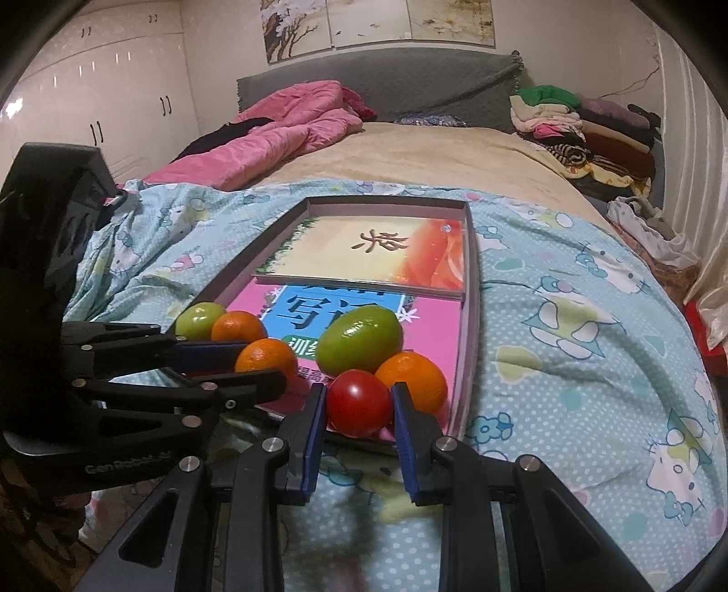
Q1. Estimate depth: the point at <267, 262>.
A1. 28.3 centimetres.

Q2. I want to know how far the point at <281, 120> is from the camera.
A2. 132.2 centimetres.

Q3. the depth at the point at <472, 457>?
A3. 7.0 centimetres.

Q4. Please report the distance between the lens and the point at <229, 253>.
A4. 31.9 centimetres.

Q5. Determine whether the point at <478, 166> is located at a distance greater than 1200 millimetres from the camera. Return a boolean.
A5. False

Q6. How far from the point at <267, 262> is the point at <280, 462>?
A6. 24.7 centimetres.

